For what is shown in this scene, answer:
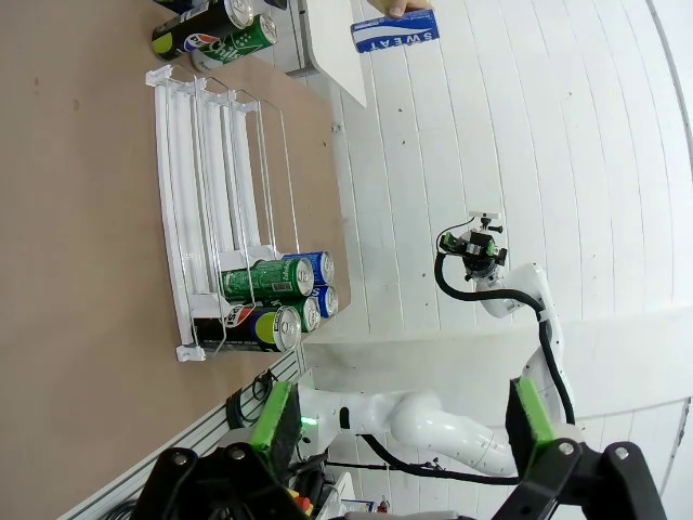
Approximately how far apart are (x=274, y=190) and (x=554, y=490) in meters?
0.72

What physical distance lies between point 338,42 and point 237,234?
990 millimetres

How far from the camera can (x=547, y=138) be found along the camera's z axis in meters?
1.65

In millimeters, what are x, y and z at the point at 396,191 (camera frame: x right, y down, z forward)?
(255, -370, 1932)

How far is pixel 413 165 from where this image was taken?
188.4 cm

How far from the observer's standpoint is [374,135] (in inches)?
76.12

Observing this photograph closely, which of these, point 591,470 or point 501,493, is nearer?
point 591,470

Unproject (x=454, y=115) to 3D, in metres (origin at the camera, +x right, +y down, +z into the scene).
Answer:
(0.530, -0.732, 1.778)

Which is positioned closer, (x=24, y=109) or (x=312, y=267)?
(x=24, y=109)

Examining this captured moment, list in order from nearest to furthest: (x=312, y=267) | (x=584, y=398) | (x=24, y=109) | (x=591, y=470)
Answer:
(x=591, y=470), (x=24, y=109), (x=312, y=267), (x=584, y=398)

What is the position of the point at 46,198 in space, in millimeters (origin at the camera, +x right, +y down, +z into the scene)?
(-288, -64, 295)

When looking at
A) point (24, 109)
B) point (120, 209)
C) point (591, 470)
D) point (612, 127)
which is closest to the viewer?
point (591, 470)

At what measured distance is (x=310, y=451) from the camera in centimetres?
97.7

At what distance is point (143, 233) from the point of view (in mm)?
422

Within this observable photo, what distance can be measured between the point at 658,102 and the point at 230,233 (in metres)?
2.13

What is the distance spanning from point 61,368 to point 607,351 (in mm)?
2108

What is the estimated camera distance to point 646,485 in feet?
0.21

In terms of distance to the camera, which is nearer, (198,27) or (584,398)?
(198,27)

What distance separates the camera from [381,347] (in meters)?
2.07

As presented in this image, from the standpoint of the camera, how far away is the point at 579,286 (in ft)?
5.49

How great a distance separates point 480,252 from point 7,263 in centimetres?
82.6

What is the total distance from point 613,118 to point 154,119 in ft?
6.51

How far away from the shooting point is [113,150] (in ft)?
1.24
